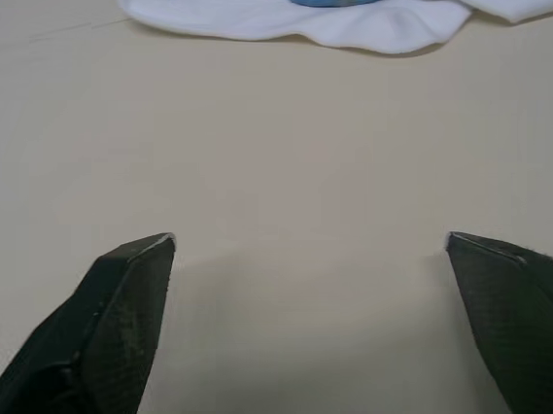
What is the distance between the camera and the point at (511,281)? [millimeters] 72 mm.
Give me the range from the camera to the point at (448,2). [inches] 7.3 in.
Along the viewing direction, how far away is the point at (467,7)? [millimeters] Estimated at 183 mm.
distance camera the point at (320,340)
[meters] Around 0.098 m.
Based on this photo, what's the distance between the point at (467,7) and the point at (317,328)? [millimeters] They're about 173 mm apart.
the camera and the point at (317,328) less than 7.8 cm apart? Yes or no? No.
